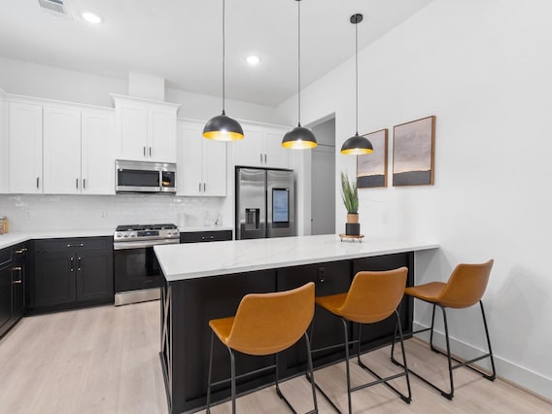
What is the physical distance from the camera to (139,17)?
110 inches

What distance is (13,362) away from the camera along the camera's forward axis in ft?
7.49

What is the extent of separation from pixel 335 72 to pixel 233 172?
6.91ft

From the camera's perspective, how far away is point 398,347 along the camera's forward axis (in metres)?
2.63

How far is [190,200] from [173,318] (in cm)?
319

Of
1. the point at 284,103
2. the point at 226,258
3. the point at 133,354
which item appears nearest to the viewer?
the point at 226,258

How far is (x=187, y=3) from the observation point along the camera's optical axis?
8.59 feet

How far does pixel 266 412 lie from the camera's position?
176cm

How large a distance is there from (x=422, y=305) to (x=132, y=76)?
470 centimetres

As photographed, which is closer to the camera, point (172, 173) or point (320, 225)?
point (172, 173)

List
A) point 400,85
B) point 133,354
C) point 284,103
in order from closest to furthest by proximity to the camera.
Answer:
point 133,354, point 400,85, point 284,103

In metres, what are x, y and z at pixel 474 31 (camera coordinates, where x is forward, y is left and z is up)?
(2.36, -1.65, 1.46)

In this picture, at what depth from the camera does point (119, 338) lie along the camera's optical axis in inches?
107

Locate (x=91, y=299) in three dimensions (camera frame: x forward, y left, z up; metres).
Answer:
(3.48, 2.32, -1.17)

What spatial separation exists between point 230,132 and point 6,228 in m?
3.44

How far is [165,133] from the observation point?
4053 mm

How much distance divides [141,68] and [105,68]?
1.61ft

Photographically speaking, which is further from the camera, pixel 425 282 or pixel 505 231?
pixel 425 282

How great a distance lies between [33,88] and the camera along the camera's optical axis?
3714 millimetres

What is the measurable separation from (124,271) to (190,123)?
236 centimetres

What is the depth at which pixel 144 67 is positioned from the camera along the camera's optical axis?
3.84 m

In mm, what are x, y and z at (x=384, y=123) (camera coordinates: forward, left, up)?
(3177, -1219, 938)

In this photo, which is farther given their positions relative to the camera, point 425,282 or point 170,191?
point 170,191
